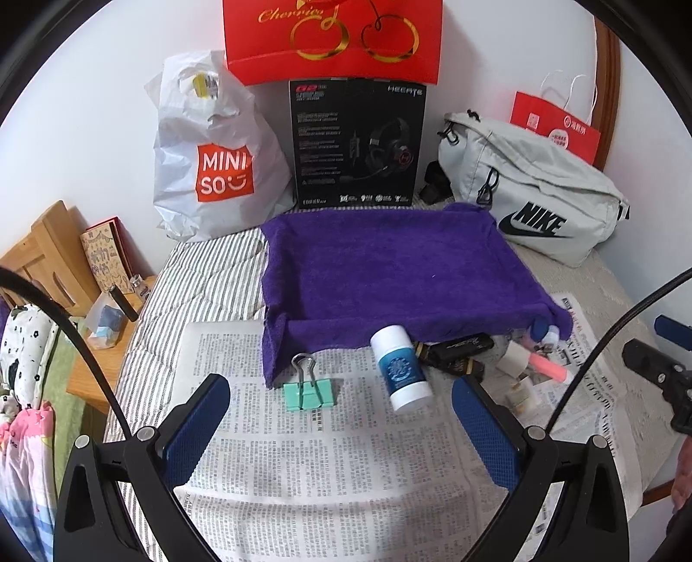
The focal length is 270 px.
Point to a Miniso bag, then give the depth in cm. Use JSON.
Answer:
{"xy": [216, 151], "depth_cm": 28.8}

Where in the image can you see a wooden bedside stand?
[121, 348]

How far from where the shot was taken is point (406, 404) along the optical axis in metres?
0.198

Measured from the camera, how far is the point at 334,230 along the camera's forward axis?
14.99 inches

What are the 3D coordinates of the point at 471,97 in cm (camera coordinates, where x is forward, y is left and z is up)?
(36.6, -26.0, 40.7)

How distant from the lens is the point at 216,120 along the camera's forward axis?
0.230m

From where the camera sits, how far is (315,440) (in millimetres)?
201

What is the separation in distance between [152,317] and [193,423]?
0.992 ft

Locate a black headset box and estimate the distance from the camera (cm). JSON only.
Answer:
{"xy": [356, 143], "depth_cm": 36.8}

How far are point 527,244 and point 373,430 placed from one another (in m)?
0.404

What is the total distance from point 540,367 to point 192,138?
51.9cm

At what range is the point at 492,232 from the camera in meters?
0.359

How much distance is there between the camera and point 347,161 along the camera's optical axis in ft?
1.284

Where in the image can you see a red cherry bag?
[333, 39]

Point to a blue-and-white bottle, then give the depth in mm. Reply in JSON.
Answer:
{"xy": [399, 368], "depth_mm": 214}

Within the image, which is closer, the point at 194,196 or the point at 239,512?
the point at 239,512

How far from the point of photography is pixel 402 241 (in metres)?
0.379

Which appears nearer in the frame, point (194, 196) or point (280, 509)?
point (280, 509)

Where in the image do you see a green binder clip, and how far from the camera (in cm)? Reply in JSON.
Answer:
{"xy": [309, 391], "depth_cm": 21.7}

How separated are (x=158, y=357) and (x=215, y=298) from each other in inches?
4.20

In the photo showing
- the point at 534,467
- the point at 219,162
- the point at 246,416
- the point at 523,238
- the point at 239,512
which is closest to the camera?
the point at 534,467

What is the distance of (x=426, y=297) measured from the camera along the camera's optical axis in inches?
12.00

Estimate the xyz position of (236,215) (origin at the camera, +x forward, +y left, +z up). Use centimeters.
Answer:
(36.9, 16.0, 13.1)
